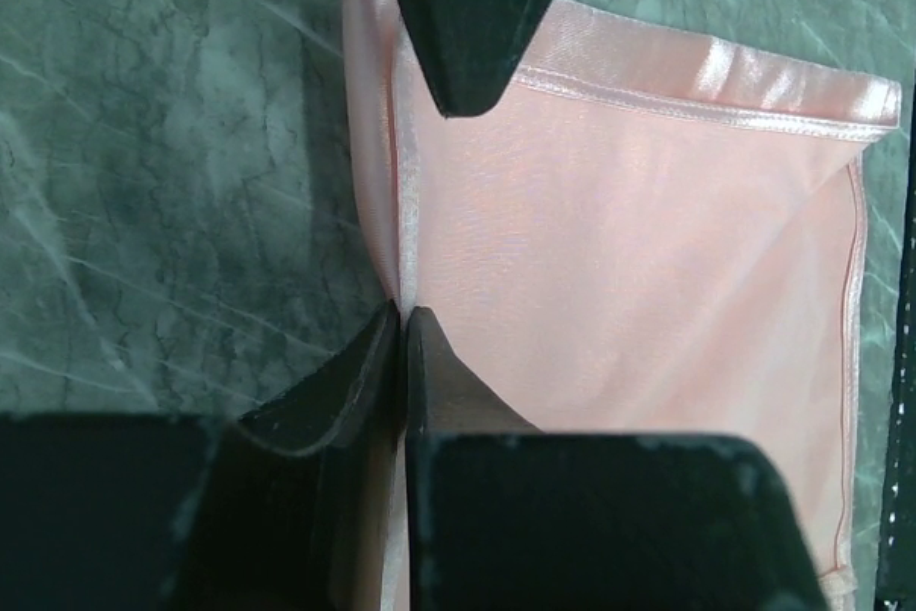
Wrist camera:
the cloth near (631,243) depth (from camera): 20 centimeters
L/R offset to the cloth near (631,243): right: 8 centimeters
